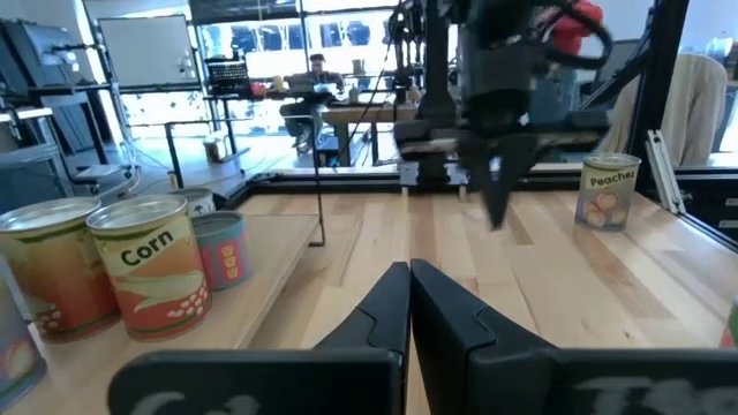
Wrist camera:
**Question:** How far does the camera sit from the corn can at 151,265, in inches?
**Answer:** 10.7in

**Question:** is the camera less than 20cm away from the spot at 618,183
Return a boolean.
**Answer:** False

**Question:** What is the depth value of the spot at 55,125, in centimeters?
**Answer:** 334.3cm

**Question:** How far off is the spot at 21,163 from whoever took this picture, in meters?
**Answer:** 2.552m

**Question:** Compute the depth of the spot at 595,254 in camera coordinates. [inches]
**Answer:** 18.4in

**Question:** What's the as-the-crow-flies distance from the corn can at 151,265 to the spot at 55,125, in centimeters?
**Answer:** 417.5cm

